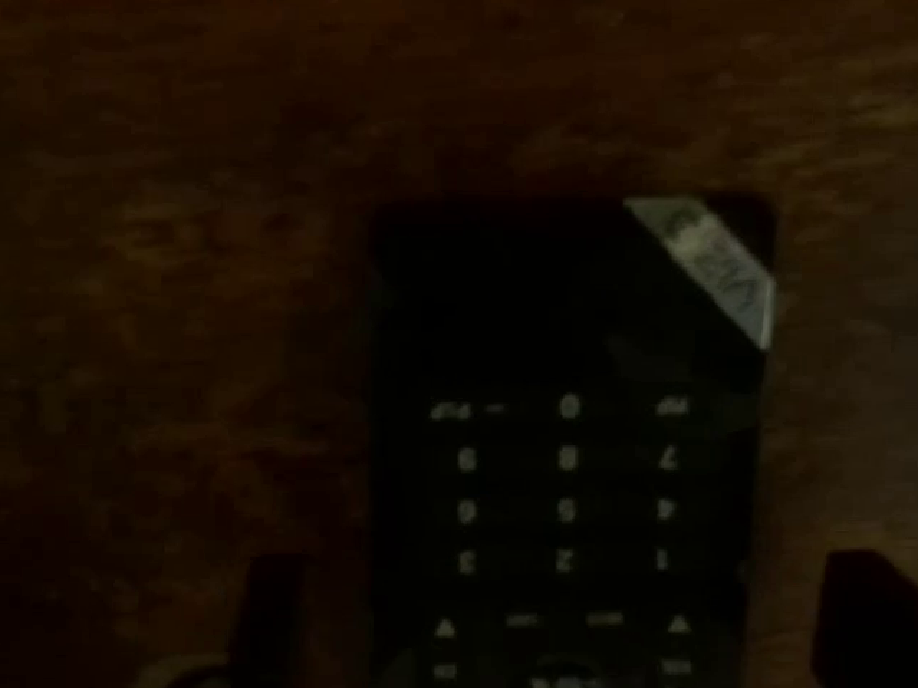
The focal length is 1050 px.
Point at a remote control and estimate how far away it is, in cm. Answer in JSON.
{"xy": [572, 310], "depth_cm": 14.1}
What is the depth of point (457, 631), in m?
0.15
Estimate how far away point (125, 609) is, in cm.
18.1
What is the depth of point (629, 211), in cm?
13.8
